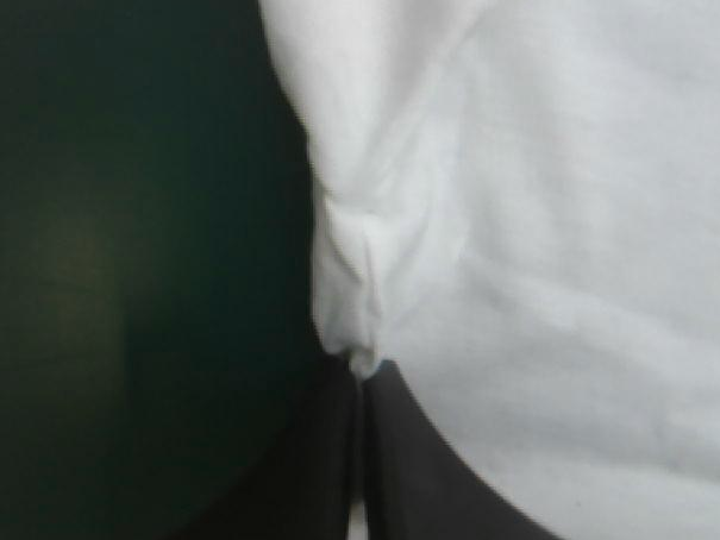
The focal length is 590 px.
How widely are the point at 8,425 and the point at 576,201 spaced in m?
0.117

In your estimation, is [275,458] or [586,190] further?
[586,190]

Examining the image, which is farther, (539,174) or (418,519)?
(539,174)

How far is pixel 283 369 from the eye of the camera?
11.2 cm

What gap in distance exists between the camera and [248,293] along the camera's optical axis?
0.353 ft

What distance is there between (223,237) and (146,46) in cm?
3.4

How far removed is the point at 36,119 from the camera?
0.324 ft

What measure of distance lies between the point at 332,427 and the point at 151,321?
0.042 metres

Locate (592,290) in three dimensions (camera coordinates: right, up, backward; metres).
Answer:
(0.046, -0.004, -0.119)

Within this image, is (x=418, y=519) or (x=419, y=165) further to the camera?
(x=419, y=165)

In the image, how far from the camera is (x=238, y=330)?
0.110m

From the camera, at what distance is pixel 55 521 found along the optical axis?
0.120 metres

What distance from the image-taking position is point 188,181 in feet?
0.334

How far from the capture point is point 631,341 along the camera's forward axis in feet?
0.397

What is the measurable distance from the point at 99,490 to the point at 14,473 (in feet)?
0.054

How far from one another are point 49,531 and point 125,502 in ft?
0.056

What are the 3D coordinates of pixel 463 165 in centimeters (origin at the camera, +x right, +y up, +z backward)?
(2.0, 2.0, -11.5)

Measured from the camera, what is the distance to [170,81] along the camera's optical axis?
9.8cm

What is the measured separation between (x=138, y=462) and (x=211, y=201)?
5.4 centimetres

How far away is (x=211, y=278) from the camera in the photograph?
0.350 ft

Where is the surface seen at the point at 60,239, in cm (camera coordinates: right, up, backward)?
(-5.3, 0.5, -10.4)
